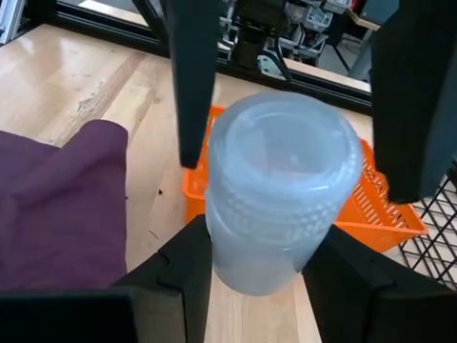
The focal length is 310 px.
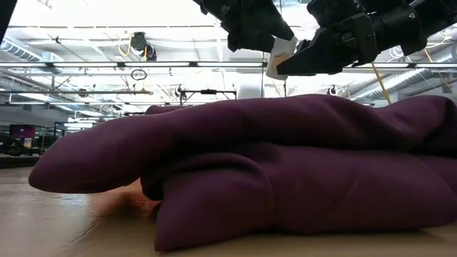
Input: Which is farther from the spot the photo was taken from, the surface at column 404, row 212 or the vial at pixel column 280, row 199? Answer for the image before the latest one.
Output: surface at column 404, row 212
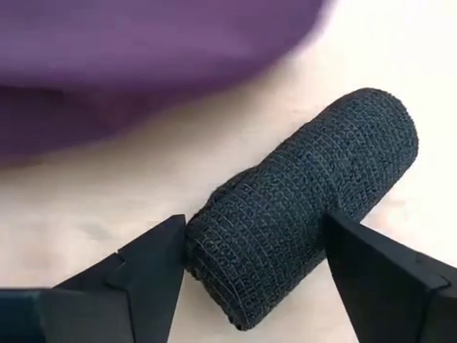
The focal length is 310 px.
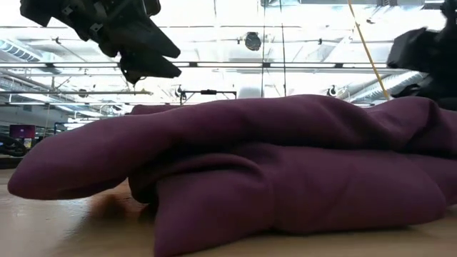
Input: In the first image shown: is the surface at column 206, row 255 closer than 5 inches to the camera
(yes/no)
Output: Yes
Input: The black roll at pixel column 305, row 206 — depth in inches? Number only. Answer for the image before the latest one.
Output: 4.1
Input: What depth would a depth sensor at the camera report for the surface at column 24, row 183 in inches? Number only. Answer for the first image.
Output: 7.5
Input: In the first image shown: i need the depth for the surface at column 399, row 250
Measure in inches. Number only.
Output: 13.5
